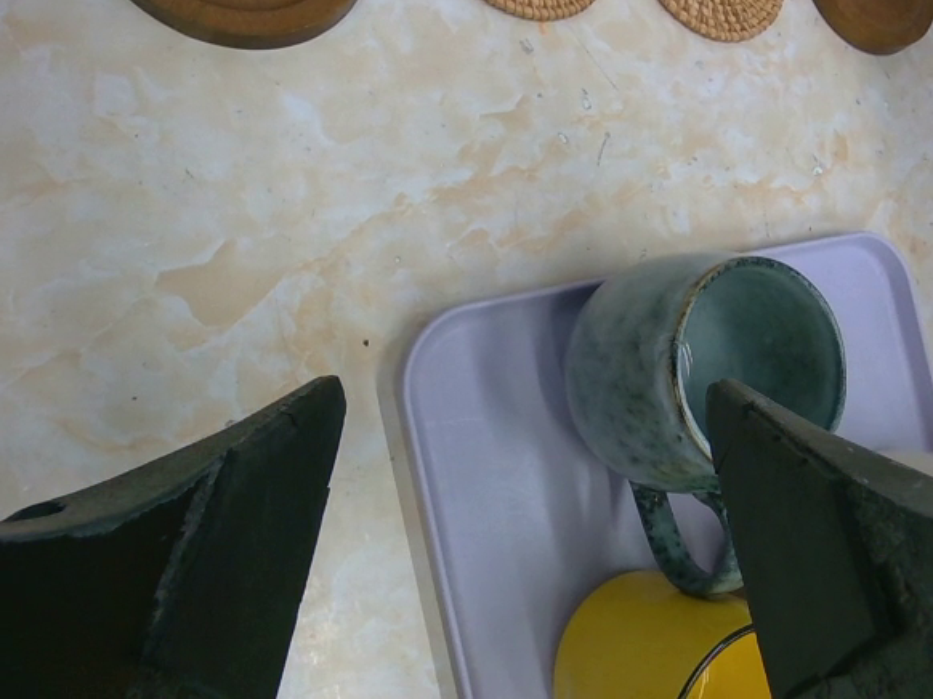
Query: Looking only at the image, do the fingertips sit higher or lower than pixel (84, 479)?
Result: higher
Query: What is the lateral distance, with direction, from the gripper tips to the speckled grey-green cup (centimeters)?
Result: 5.1 to the right
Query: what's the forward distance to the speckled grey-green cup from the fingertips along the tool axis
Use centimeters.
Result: 4.9
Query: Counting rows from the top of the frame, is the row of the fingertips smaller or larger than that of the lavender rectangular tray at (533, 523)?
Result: smaller
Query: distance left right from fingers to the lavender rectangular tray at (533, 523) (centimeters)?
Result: 0.4 to the right
